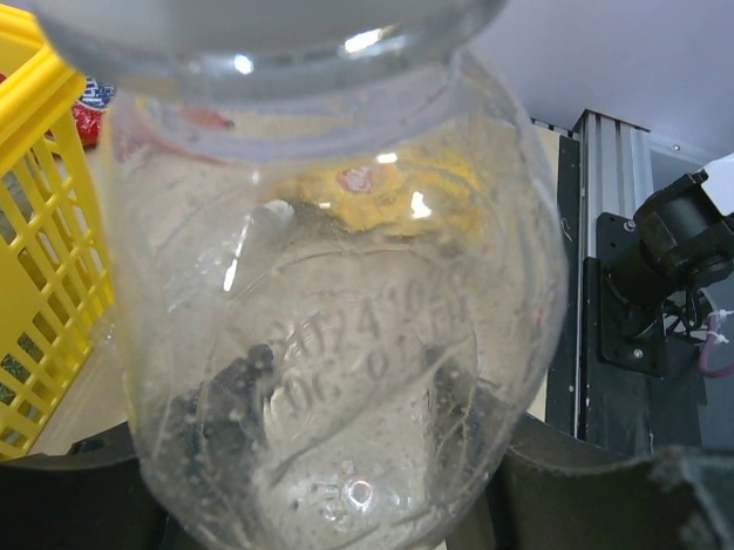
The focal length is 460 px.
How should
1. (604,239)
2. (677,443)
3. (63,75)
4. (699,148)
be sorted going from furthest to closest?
1. (699,148)
2. (604,239)
3. (677,443)
4. (63,75)

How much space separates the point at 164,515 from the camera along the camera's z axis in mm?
70

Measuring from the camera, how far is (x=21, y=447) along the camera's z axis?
0.325 meters

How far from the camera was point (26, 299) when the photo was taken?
27.0 centimetres

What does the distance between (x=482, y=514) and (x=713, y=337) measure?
53.4cm

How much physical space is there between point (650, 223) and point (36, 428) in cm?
52.9

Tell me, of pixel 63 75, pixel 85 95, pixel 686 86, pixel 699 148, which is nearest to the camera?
pixel 63 75

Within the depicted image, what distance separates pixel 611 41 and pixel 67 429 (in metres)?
0.712

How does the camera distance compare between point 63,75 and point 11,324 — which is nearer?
point 63,75

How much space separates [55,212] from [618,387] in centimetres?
48.3

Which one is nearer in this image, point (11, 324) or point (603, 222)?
point (11, 324)

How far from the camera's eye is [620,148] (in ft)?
2.054

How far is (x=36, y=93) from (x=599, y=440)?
1.550 ft

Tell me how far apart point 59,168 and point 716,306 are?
0.634m

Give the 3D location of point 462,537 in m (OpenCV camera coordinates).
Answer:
(0.019, 0.053, 0.091)

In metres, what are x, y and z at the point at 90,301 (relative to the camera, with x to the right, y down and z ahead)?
(-0.208, 0.020, 0.344)

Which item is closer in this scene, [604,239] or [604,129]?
[604,239]

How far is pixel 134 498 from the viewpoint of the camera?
0.061m

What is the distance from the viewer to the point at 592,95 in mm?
628

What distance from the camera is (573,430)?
1.353ft

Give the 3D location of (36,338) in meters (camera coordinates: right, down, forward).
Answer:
(-0.212, 0.041, 0.293)

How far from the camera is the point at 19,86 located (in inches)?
8.05

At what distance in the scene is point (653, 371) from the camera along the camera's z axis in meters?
0.446
